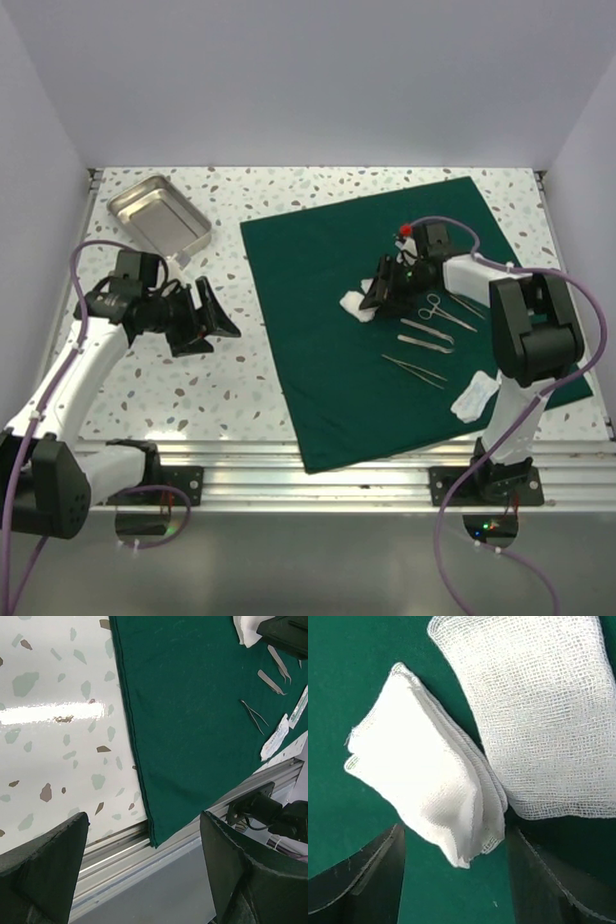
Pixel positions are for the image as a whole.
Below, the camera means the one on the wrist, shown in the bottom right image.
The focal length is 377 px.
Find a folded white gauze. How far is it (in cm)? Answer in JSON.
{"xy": [423, 778], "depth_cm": 13.5}
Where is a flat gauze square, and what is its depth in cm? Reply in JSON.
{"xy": [546, 708], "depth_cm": 10.9}
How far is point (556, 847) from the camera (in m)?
0.138
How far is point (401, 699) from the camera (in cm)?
13.9
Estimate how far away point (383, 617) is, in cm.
13.6
